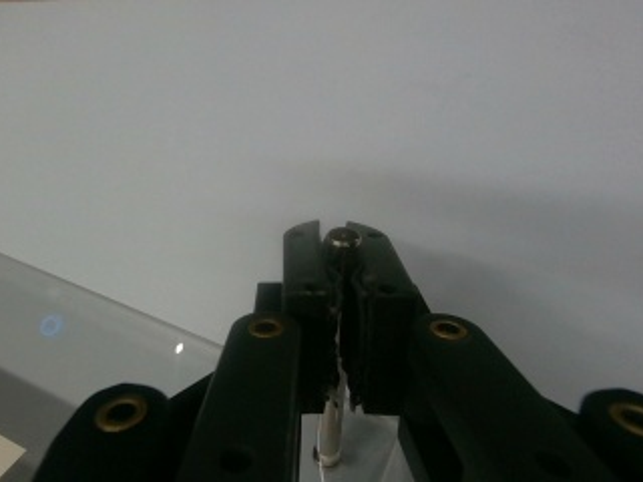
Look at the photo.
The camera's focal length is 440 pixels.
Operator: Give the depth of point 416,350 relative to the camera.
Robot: Point 416,350 sits about 7.1 centimeters away.
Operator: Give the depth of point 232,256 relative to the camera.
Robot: Point 232,256 sits about 16.2 centimeters away.
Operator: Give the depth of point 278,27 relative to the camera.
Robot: Point 278,27 sits about 22.2 centimeters away.
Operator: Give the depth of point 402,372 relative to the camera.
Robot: Point 402,372 sits about 7.8 centimeters away.
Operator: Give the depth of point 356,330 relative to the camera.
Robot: Point 356,330 sits about 8.6 centimeters away.
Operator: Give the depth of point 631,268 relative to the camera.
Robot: Point 631,268 sits about 12.8 centimeters away.
